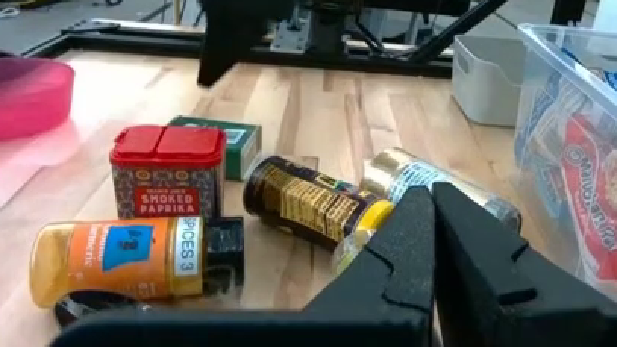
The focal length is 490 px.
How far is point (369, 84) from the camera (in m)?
0.707
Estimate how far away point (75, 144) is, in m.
0.459
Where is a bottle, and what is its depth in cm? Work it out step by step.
Location: (150, 258)
Edge pixels: (134, 220), (138, 299)
Apparent span = sqrt((138 - 134)^2 + (299 - 220)^2) = 79 px
Physical span: about 4.4 cm
Distance from the camera = focal length * physical span / apparent span = 490 * 4.4 / 79 = 27.3 cm
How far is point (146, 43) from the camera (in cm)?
71.0
